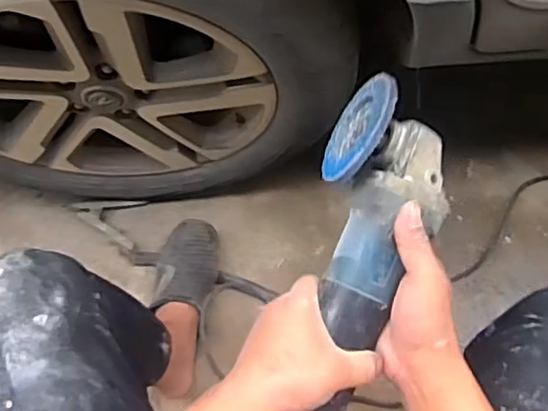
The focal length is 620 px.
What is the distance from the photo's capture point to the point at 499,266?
114.5 cm

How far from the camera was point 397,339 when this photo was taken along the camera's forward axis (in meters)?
0.504

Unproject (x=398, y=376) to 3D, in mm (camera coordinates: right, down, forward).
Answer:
(101, 140, 507)

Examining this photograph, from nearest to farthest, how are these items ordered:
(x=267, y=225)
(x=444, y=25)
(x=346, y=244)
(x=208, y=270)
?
(x=346, y=244), (x=444, y=25), (x=208, y=270), (x=267, y=225)

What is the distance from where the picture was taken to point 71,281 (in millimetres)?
577

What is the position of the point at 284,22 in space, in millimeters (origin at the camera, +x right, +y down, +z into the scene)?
(12, -204, 693)

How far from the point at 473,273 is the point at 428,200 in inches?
27.13

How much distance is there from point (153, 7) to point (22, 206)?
0.692m

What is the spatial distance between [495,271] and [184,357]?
22.92 inches

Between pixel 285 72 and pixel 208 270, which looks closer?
pixel 285 72

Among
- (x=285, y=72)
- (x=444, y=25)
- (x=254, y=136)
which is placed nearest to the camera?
(x=444, y=25)

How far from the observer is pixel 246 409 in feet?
1.502

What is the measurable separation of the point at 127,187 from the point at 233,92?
13.71 inches

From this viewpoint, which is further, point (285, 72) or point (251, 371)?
point (285, 72)

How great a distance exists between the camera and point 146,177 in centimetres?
110.4

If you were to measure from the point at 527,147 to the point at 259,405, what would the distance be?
1015 millimetres

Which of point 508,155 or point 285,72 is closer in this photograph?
point 285,72

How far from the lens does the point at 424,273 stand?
49.2 centimetres

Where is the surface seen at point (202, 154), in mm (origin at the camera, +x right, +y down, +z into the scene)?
(-119, -84, 1028)

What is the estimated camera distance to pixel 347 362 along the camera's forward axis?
0.487m

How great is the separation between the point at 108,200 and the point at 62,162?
0.151 metres

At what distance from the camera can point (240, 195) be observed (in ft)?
4.007

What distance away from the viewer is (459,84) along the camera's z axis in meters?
1.257
